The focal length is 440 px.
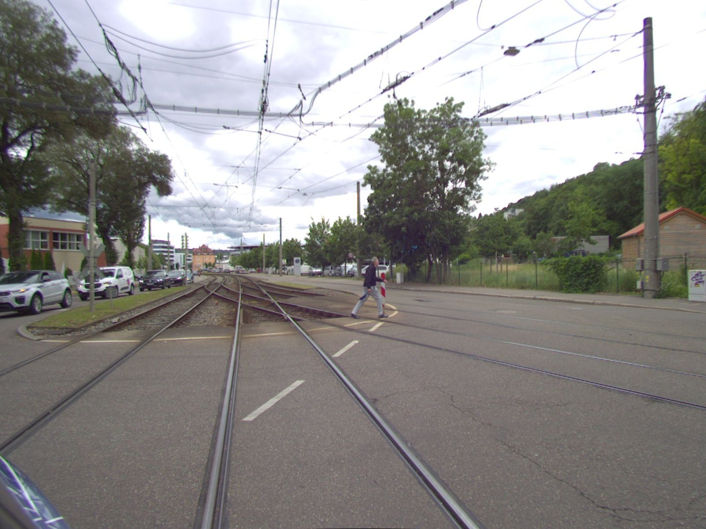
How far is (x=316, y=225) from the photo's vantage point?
71.0 metres

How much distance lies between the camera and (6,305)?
15.9m

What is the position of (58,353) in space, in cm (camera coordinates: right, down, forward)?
(-508, 149, 780)

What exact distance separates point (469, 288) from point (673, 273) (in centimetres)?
1149

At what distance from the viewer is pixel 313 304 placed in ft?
55.9

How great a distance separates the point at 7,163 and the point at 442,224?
27530 millimetres

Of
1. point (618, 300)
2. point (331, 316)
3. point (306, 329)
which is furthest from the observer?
point (618, 300)

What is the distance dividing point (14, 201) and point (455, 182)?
26.8 metres

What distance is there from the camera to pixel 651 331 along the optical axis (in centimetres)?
903

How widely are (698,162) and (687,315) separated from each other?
70.4m

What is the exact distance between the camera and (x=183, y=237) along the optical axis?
38.2 metres

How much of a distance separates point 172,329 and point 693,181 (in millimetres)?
78095

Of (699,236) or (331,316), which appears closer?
(331,316)

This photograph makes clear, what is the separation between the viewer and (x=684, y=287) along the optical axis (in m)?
16.9

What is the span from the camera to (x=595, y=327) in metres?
9.47

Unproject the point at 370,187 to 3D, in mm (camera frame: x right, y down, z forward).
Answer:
(1505, -6099, 35762)

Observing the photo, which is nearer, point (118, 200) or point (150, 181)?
point (118, 200)

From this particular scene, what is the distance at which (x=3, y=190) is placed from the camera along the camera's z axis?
25.2 m

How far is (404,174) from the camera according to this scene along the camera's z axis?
34283mm

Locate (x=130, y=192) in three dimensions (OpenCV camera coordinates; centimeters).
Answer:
(-2059, -647, 4162)

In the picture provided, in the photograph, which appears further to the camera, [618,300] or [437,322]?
[618,300]

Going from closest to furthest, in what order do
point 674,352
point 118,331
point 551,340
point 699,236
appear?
point 674,352 → point 551,340 → point 118,331 → point 699,236

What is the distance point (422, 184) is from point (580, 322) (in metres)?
22.2
